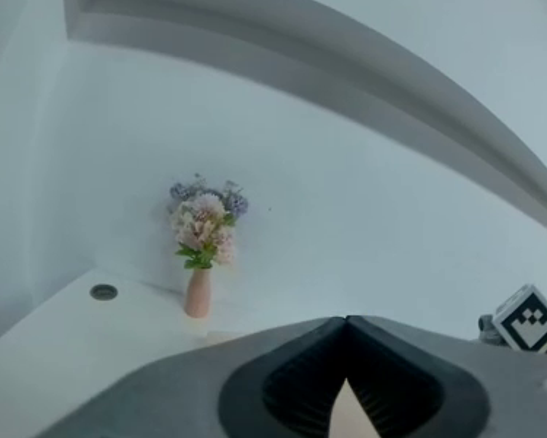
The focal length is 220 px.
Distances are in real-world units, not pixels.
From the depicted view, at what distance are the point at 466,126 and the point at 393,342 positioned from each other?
77.7 centimetres

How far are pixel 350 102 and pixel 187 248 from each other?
52.6cm

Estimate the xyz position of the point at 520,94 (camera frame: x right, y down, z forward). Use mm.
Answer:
(721, -404, 340)

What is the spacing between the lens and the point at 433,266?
2.012 feet

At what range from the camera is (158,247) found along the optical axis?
1.946 feet

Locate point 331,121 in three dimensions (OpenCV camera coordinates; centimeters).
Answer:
(14.1, -25.5, 53.1)

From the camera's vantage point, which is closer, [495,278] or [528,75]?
[528,75]

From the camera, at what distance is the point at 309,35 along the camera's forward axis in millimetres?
452

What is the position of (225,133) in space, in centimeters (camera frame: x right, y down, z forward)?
(-12.4, -20.6, 54.1)

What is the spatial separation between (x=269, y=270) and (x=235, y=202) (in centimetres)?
22.0

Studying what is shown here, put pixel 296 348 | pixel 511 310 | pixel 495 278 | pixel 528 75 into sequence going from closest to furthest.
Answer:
1. pixel 296 348
2. pixel 511 310
3. pixel 528 75
4. pixel 495 278

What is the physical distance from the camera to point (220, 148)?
0.548 m

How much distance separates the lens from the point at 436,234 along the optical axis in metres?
0.590

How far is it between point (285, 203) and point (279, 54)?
1.273 feet

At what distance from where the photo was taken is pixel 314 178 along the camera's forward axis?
0.560m

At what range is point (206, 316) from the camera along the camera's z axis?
1.847 ft

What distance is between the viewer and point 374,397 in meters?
0.076

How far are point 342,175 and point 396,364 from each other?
0.541 m

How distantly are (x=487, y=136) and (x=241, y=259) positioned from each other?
86.9 cm

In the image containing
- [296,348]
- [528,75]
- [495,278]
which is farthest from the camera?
[495,278]

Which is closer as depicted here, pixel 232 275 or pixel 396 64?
pixel 396 64

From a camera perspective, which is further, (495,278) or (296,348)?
(495,278)

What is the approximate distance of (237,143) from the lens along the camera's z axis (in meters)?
0.546
